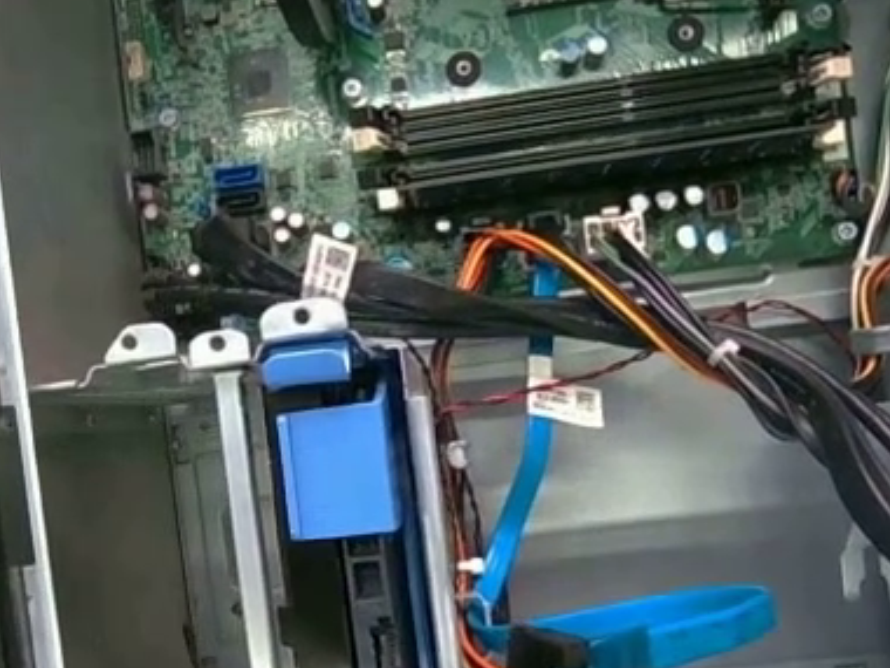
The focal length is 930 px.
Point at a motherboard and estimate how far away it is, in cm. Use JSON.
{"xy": [382, 57], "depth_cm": 32.4}
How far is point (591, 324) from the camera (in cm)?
26.9
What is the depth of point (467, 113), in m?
0.316
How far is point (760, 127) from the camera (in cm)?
29.9
